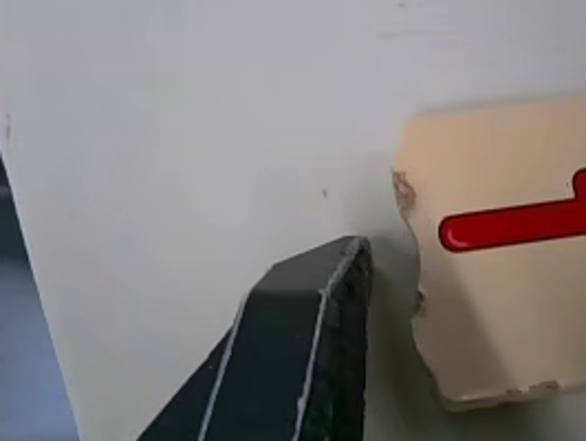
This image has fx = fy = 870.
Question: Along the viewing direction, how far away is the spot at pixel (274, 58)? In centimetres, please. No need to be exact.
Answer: around 11 centimetres

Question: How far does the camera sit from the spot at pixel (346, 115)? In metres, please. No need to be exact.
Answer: around 0.11 metres

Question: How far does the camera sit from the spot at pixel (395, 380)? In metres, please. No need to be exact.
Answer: around 0.10 metres

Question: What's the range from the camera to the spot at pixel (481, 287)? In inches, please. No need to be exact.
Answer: around 4 inches

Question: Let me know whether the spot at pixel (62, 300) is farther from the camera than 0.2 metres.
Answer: nope

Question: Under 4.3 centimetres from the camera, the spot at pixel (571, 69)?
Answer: nope

